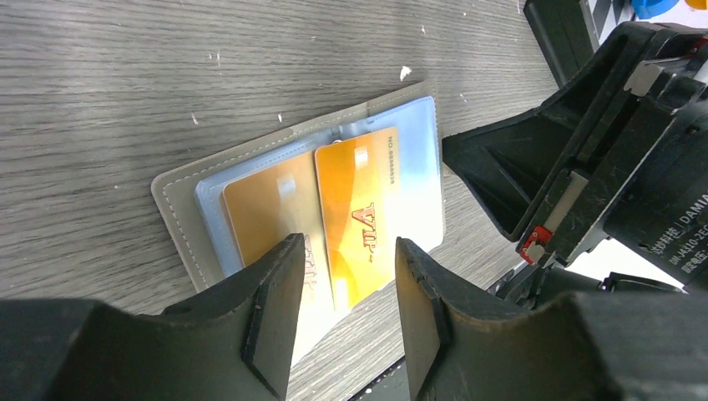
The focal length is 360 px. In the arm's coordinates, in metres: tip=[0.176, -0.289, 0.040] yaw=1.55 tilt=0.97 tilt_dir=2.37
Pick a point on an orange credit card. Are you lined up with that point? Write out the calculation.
Orange credit card: at (357, 162)
Spot straight below the gripper: (315, 235)
Offset right in the image ≈ 0.023 m
Offset up in the image ≈ 0.031 m
Image right, in the arm's axes = (cos(yaw), sin(yaw)) = (cos(1.55), sin(1.55)) = (0.021, 1.000)
Image up, in the arm's axes = (-sin(yaw), cos(yaw)) = (-1.000, 0.021)
Move = offset right * image right + offset up * image up = 0.023 * (0.021, 1.000) + 0.031 * (-1.000, 0.021) = (-0.031, 0.024) m
Goal = tip + move = (0.176, -0.289) + (-0.031, 0.024) = (0.145, -0.265) m
Distance to move = sqrt((-0.031)^2 + 0.024^2) = 0.039 m
Lined up (within 0.02 m)? 0.039 >= 0.02, so no
